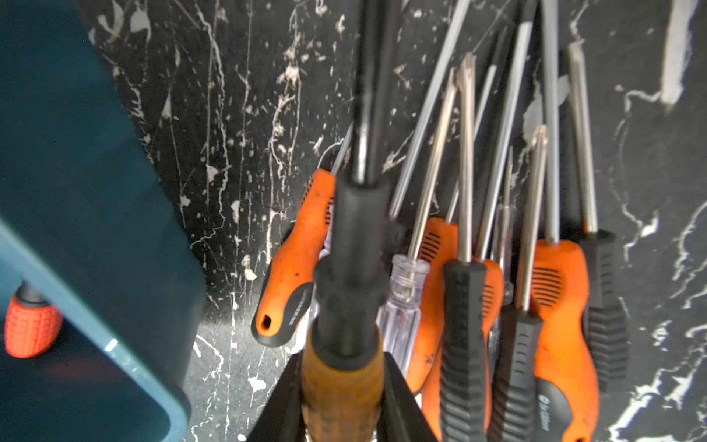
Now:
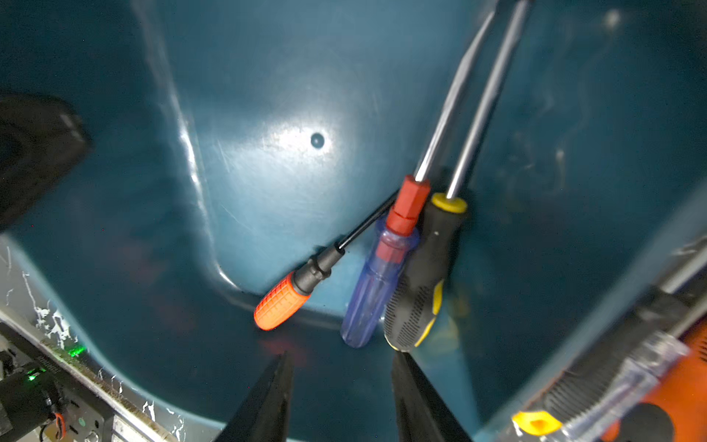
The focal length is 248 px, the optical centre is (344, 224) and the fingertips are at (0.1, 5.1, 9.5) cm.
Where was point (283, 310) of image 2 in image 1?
[23, 332]
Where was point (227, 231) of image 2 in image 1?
out of view
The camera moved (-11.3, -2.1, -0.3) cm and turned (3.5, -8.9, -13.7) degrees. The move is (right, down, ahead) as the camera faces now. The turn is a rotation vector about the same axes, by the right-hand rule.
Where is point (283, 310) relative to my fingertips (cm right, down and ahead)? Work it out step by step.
Same point in image 1: (23, 332)
Lens distortion: small
Without the rotation = (23, 332) rotated by (-3.5, 8.9, 13.7) degrees = (91, 267)
Shift in x = 91 - 283 = -192 px
Pixels from centre = 91 - 344 = -253 px
Depth = (focal length * move right - pixels from centre * move ahead) / shift = (248 * (-11.3) - (-253) * (-0.3)) / (-192) = (-2802.4 - 75.9) / (-192) = -2878.3 / (-192) = 15.0 cm
Right of the camera ≈ -3.7 cm
Down from the camera ≈ 4.9 cm
Offset = (right, down, depth) - fingertips = (-3.7, 4.9, 15.0) - (0.1, 5.1, 9.5) = (-3.8, -0.2, 5.5) cm
Between the fingers? no
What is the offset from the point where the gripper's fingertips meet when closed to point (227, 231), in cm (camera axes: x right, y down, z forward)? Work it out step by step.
Same point in image 1: out of view, so can't triangulate
Depth ≈ 13.9 cm
Right of the camera = (x - centre x) * depth / focal length = (227 - 344) * 13.9 / 248 = -6.6 cm
Down from the camera = (y - centre y) * depth / focal length = (231 - 224) * 13.9 / 248 = 0.4 cm
Offset = (right, down, depth) - fingertips = (-6.6, 0.4, 13.9) - (0.1, 5.1, 9.5) = (-6.7, -4.7, 4.4) cm
Between the fingers? no
